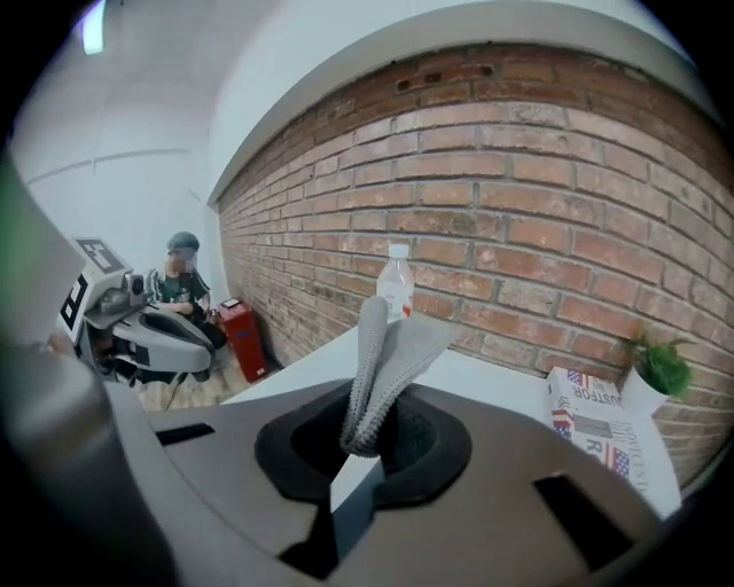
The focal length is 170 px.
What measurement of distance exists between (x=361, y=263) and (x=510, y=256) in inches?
13.79

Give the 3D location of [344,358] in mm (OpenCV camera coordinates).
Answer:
(-52, 141, 352)

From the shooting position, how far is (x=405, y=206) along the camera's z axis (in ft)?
1.181

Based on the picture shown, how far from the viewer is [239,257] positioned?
1.230 metres

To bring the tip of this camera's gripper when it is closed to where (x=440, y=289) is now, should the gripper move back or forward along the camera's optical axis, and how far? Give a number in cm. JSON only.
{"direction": "forward", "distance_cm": 25.3}

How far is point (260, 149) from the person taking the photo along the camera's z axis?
0.685 m

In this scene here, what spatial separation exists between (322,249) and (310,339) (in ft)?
1.435

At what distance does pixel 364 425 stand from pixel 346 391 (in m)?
0.018

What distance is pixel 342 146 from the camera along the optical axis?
41.1 centimetres

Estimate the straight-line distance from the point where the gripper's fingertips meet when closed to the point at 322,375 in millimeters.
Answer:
234

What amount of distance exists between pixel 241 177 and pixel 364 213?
1.197 m

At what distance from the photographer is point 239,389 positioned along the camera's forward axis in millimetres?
1030

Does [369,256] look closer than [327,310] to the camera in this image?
Yes

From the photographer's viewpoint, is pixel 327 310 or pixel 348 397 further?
pixel 327 310

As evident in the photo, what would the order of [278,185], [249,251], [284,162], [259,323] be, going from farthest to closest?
1. [259,323]
2. [249,251]
3. [278,185]
4. [284,162]

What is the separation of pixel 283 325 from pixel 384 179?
88.8 centimetres

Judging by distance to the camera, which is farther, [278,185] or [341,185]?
[278,185]

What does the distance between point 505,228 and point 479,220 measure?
0.160ft

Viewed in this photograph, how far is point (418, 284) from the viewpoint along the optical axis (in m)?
0.390

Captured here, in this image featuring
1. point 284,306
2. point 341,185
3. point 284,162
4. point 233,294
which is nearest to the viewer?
point 341,185

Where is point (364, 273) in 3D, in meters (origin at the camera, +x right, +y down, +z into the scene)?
(-0.013, -0.052, 0.477)

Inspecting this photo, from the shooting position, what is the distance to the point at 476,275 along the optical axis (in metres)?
0.308

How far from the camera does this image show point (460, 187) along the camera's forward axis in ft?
0.928

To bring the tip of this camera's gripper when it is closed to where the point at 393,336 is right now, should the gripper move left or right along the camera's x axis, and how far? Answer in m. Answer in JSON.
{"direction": "right", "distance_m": 0.023}

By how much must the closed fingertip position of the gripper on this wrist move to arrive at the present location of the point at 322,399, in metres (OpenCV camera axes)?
(-0.014, -0.004, -0.036)

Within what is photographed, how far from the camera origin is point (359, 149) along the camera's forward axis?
15.14 inches

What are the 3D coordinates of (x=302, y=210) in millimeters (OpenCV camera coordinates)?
(-246, -302, 582)
